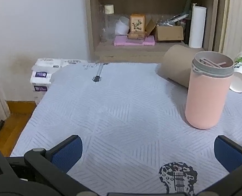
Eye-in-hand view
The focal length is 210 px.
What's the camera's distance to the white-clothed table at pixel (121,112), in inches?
That's 14.0 in.
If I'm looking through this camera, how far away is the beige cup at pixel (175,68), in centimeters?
39.1 cm, roughly.
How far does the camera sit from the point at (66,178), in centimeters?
7.3 cm from the camera.
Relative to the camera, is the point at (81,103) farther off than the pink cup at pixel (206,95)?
yes
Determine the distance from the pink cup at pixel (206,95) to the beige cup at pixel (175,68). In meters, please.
About 0.137 m.
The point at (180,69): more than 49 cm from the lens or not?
no
